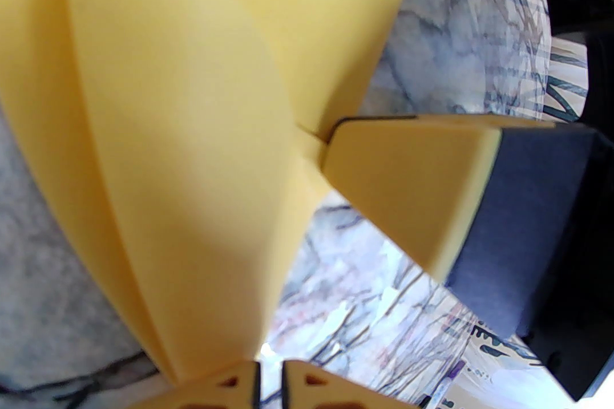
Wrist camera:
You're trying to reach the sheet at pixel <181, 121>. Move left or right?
left
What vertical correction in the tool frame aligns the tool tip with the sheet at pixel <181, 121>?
up by 0.064 m
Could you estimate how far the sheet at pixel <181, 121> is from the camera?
0.063 m
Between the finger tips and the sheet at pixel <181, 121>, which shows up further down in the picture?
the finger tips
